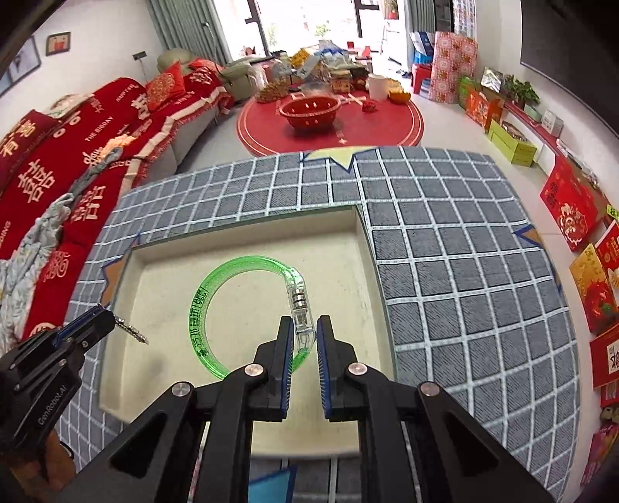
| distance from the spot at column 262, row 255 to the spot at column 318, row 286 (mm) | 72 |
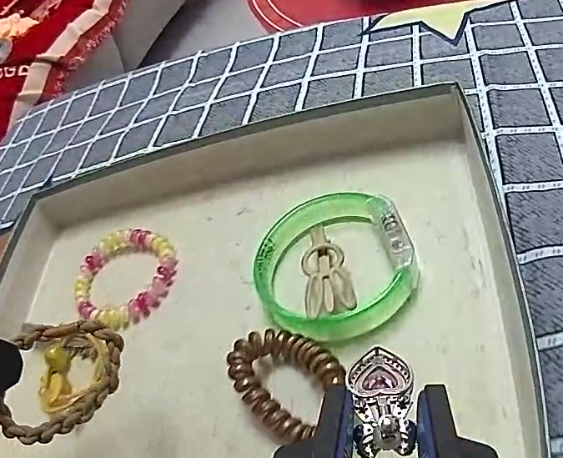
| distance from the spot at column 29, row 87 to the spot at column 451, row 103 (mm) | 1134 |
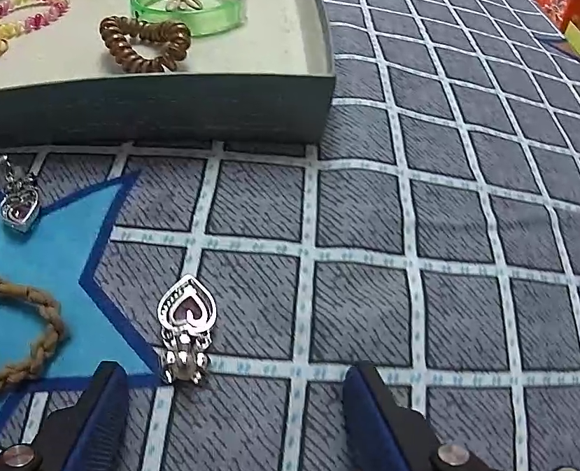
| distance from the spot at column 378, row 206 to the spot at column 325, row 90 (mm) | 49 |
